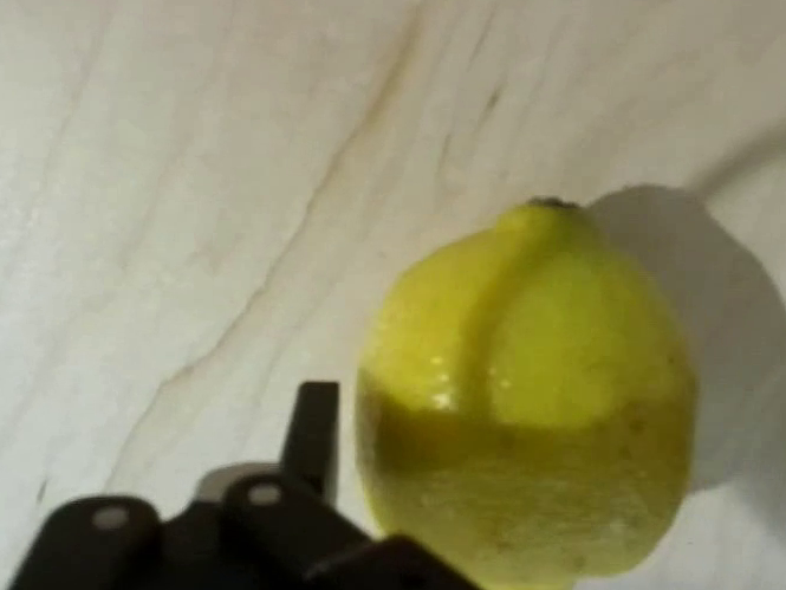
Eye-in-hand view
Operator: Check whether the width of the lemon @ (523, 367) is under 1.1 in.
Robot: No
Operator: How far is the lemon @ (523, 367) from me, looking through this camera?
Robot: 14.8 cm
